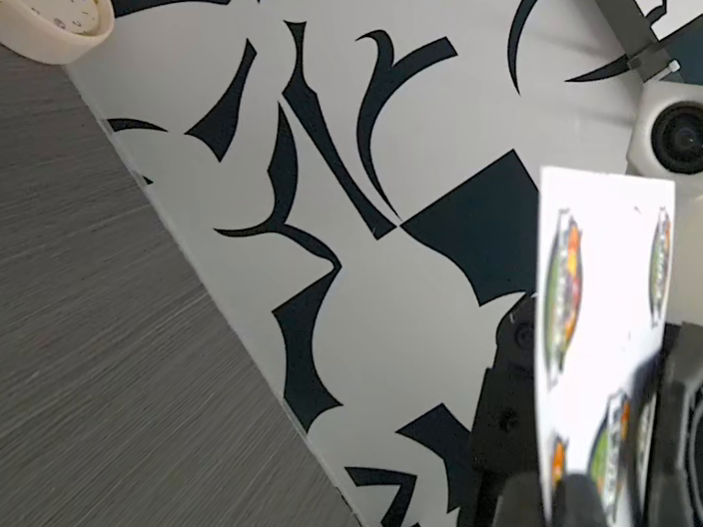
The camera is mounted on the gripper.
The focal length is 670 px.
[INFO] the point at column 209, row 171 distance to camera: 73.4 centimetres
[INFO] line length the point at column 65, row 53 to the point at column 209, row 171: 15.9 centimetres
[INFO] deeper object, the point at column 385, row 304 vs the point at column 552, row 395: The point at column 385, row 304
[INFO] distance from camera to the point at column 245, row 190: 72.7 centimetres
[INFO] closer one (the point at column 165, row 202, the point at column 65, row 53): The point at column 65, row 53
